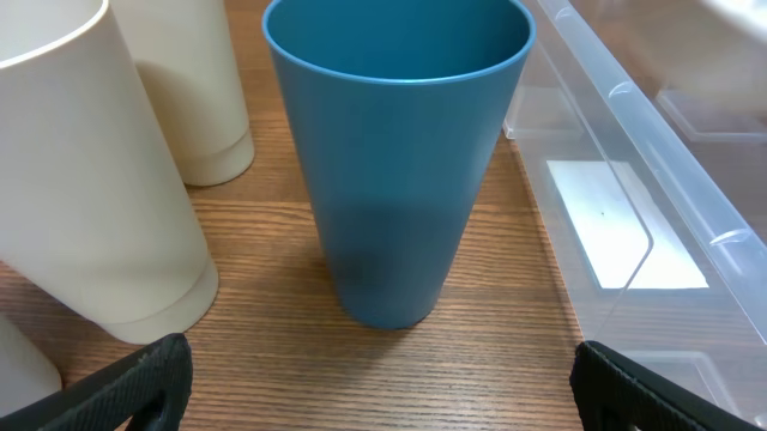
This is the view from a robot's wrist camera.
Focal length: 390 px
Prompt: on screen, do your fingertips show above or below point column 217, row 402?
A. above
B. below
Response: A

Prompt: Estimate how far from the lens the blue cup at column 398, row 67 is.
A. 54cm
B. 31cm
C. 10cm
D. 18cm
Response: D

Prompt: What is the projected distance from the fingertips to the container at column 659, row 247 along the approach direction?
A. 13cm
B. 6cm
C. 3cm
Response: B

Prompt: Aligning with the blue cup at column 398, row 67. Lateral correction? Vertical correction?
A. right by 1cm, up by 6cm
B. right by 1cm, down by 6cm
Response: A

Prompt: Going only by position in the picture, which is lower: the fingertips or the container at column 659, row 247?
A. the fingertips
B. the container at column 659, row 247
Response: A

